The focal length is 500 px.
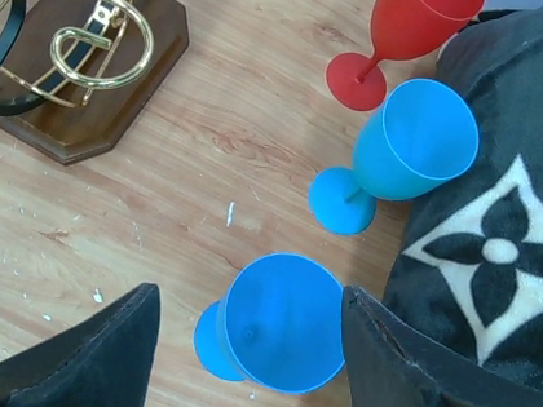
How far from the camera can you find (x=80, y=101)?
1.519 feet

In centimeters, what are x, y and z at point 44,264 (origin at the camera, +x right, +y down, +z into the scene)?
(-19.4, 5.2, 42.6)

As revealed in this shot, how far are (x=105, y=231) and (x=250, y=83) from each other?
0.220m

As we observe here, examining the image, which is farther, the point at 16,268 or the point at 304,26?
the point at 304,26

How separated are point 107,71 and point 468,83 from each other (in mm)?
334

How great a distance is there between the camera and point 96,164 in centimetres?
46.7

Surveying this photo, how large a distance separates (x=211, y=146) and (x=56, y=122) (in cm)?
14.4

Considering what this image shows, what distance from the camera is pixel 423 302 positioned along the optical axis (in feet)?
1.206

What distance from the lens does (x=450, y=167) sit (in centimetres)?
39.5

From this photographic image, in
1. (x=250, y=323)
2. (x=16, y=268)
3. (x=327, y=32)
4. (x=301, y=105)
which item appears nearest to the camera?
(x=250, y=323)

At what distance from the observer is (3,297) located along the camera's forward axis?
40.8 centimetres

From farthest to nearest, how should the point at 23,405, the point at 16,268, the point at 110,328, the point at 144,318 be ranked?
the point at 16,268
the point at 144,318
the point at 110,328
the point at 23,405

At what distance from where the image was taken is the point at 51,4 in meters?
0.495

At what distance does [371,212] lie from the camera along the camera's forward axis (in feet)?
1.748

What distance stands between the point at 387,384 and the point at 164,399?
0.369m

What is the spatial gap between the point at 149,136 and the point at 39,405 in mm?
439

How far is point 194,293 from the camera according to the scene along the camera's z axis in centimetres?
45.4

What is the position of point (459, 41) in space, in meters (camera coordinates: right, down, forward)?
(0.199, -0.171, 0.541)

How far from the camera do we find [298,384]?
29.9cm

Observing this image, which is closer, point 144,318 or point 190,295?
point 144,318

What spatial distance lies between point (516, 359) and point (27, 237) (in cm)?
38.6

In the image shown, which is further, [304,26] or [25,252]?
[304,26]

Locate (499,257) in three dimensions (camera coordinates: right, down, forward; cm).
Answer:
(15.1, 3.6, 33.1)
